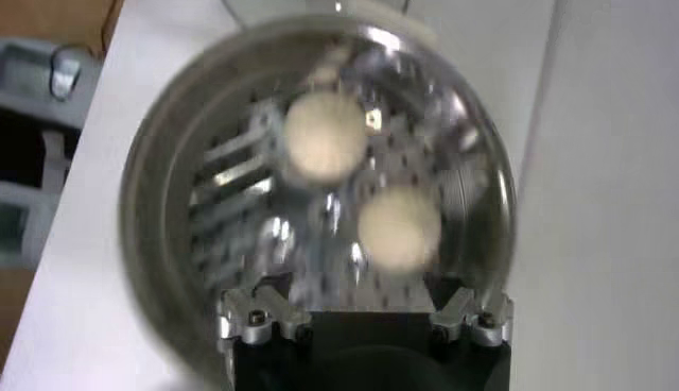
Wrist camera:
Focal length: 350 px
Say the depth of point (x=626, y=159). (in inches) Number only.
Answer:
21.9
Is point (x=608, y=309) at less than 9 inches from the camera? Answer yes or no.
Answer:
no
What's the distance to point (x=368, y=244) from the camera position (inches)? Number only.
Answer:
12.4
Camera-to-point (x=214, y=182) range (inches)? Number only.
Answer:
12.4
please estimate depth for point (x=323, y=206)
(in inches) Number only.
Answer:
12.9
